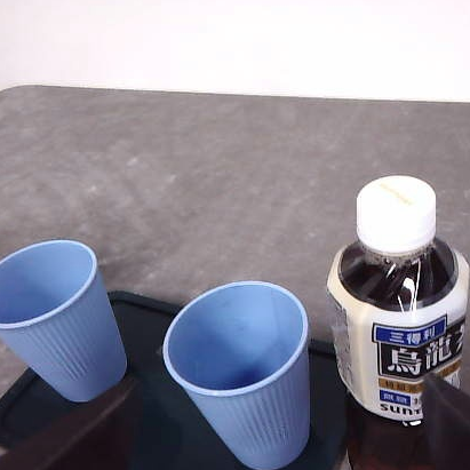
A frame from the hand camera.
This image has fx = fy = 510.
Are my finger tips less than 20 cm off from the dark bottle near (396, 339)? Yes.
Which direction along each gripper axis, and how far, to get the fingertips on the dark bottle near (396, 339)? Right 4.7 cm, down 3.1 cm, forward 8.2 cm.
